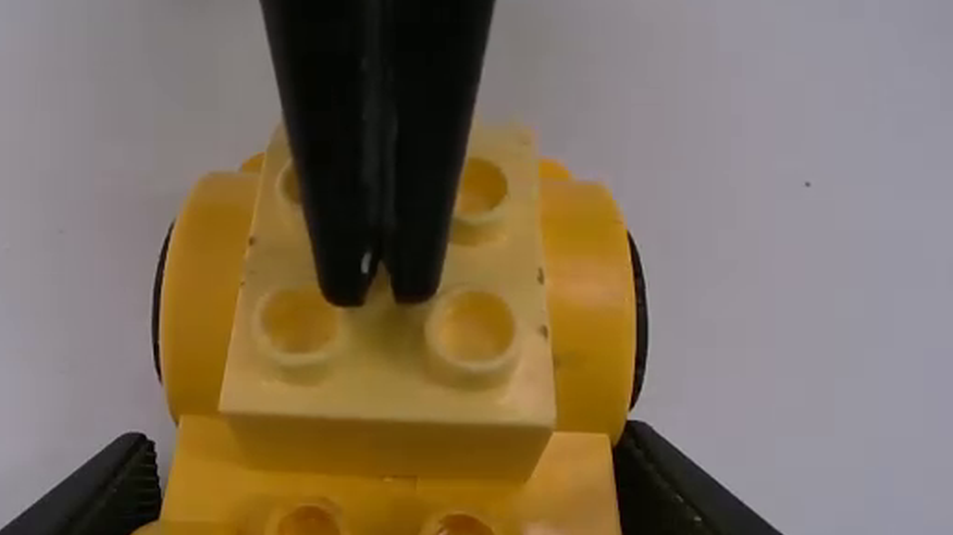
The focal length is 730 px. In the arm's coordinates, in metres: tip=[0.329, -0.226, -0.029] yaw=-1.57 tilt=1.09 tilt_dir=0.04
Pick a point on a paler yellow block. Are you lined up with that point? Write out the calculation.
Paler yellow block: pixel (389, 376)
Going straight down, the gripper lands at: (380, 469)
Offset right in the picture ≈ 0.004 m
Offset up in the picture ≈ -0.001 m
Picture right, in the arm's axes = (cos(yaw), sin(yaw)) = (cos(-1.57), sin(-1.57)) = (0.001, -1.000)
Picture up, in the arm's axes = (-sin(yaw), cos(yaw)) = (1.000, 0.001)
Move = offset right × picture right + offset up × picture up = 0.004 × (0.001, -1.000) + (-0.001) × (1.000, 0.001) = (-0.001, -0.004) m
Target = tip + move = (0.329, -0.226) + (-0.001, -0.004) = (0.328, -0.230) m
Distance to move = √((-0.001)² + (-0.004)²) = 0.004 m
Lined up (within 0.02 m)? 0.004 < 0.02, so yes
